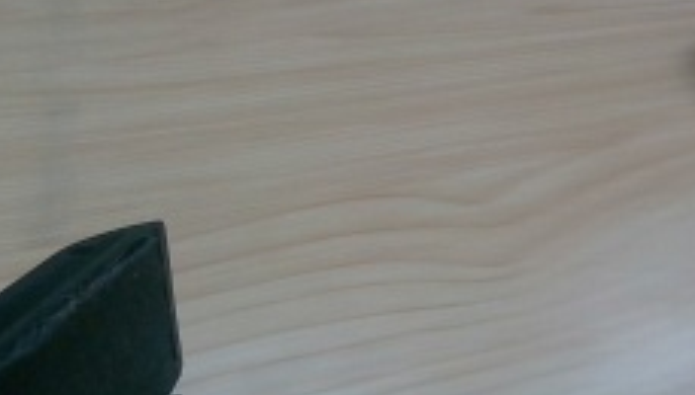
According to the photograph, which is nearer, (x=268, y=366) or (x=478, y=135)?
(x=268, y=366)

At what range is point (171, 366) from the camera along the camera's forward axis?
9.0cm

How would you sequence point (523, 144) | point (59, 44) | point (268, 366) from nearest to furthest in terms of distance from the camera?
point (268, 366)
point (523, 144)
point (59, 44)

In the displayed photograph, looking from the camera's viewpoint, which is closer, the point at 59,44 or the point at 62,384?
the point at 62,384

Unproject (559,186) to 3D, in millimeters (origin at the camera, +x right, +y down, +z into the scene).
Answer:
(66, -3, 197)

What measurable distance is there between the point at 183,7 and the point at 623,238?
21.0cm

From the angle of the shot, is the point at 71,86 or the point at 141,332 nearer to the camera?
the point at 141,332

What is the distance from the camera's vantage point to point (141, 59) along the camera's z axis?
0.865 feet

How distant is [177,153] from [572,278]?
0.128m

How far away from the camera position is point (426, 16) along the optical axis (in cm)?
28.3

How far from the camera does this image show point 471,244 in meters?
0.181

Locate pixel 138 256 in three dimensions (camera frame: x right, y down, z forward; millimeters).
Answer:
(-25, 7, 83)

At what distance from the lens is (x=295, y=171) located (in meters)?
0.209

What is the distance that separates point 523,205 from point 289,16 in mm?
144

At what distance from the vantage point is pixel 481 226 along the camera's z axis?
0.612 ft

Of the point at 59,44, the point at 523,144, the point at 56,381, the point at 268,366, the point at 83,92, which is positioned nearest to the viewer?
the point at 56,381

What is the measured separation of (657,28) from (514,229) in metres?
0.145

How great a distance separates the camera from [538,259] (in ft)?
0.574

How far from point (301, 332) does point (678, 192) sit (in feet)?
0.398

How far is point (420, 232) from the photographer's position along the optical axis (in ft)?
0.610

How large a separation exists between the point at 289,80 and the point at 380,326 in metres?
0.118

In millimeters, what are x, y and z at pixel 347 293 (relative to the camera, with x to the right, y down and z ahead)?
(0, 25, 171)

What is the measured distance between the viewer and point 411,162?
0.210 meters
